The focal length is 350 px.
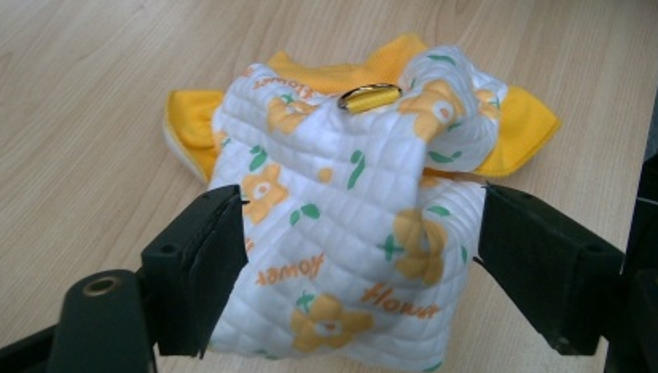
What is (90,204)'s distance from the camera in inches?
7.98

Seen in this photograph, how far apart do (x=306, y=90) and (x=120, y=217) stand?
0.132 metres

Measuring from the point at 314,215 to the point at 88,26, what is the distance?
23.7 cm

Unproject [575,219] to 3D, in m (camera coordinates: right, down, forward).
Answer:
(0.137, 0.018, 0.191)

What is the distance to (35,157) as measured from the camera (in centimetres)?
21.4

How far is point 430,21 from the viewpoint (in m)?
0.239

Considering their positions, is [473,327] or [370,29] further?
[370,29]

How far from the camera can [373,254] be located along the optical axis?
0.354ft

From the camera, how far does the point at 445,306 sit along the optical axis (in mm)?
121

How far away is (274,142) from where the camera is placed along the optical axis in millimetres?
162

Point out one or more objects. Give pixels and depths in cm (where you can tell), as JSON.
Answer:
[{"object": "garment", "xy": [348, 227], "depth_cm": 11.7}, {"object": "metal ring", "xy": [370, 96]}]

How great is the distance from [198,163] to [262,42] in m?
0.102

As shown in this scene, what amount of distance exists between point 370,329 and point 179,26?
23.8cm

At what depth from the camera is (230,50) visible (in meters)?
0.236

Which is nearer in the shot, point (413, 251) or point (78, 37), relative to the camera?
point (413, 251)

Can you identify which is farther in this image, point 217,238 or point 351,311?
point 351,311

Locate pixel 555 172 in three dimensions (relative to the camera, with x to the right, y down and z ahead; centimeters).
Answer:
(13.1, -0.8, 20.0)

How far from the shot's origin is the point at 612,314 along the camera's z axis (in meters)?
0.066
